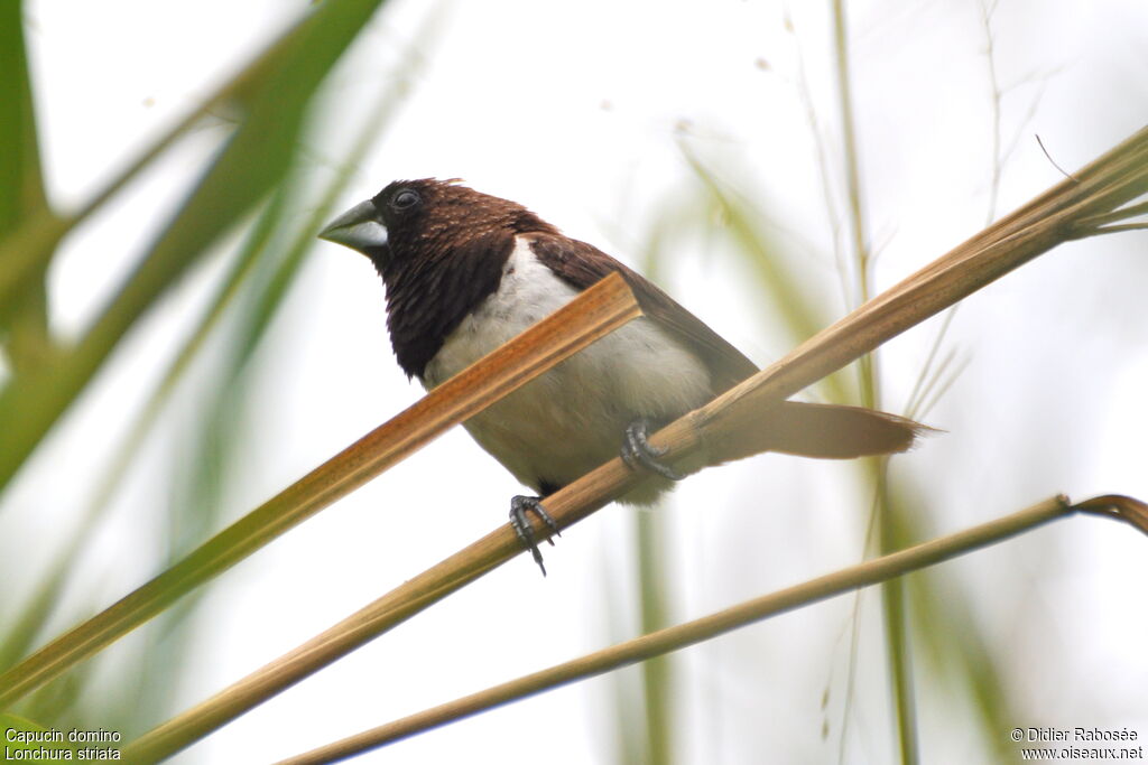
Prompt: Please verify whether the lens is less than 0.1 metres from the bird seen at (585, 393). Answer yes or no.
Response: no

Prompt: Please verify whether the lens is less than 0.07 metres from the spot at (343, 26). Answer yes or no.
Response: no

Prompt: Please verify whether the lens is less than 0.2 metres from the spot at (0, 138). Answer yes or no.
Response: yes

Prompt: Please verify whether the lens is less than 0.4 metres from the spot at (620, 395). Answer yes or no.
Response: yes

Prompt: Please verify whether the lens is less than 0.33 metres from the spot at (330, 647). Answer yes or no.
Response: yes

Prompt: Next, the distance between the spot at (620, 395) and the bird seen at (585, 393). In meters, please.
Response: 0.006

